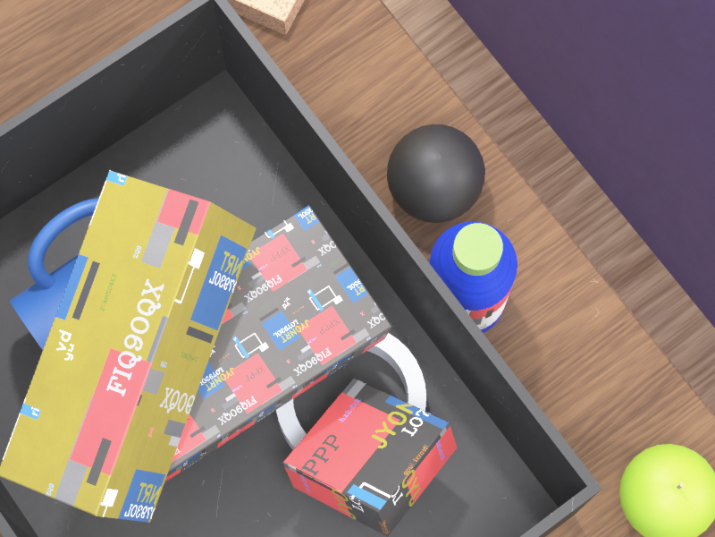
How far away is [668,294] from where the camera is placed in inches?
81.05

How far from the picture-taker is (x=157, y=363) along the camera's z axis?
0.913 m

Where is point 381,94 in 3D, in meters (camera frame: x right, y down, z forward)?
(0.017, -0.123, 1.145)

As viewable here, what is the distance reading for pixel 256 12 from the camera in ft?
3.747

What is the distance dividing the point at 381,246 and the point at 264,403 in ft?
0.448

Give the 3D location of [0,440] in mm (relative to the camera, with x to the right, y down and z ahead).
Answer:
(-238, 114, 1072)

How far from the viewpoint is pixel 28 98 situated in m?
1.142

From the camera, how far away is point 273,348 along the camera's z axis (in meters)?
0.992

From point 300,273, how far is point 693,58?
0.756m

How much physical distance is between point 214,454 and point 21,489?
129mm

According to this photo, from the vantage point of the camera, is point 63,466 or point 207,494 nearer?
point 63,466

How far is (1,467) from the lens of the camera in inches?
36.40

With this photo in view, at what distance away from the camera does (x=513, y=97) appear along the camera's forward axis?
213.1cm

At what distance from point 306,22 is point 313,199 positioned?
135 millimetres

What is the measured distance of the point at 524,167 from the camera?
210.4 centimetres

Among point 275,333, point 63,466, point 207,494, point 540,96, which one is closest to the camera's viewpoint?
point 63,466
